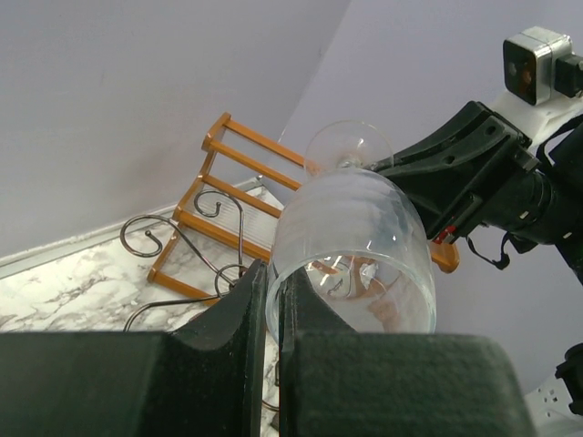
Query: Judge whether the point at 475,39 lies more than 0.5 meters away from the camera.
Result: Yes
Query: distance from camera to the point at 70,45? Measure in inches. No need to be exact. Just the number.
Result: 17
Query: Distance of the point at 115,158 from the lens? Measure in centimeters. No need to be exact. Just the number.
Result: 63
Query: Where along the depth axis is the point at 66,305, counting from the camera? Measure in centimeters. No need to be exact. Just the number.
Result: 59
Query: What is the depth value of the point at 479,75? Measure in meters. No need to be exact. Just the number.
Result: 0.71
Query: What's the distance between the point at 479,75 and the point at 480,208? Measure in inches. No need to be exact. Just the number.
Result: 23
